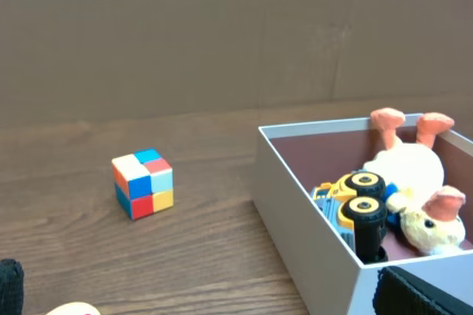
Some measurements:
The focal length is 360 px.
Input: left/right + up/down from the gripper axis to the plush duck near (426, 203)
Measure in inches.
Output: The alignment correction needed for the plush duck near (426, 203) in the gripper's frame is 8 in right and 4 in down.
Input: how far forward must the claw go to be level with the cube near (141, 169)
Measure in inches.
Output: I'd say 10 in.
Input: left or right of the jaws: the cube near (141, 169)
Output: Left, I think.
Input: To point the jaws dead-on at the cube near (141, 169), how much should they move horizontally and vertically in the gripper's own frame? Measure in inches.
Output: To center the cube near (141, 169) on the tool axis, the gripper moves 2 in left and 4 in down.
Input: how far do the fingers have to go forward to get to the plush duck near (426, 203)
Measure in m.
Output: Roughly 0.20 m.
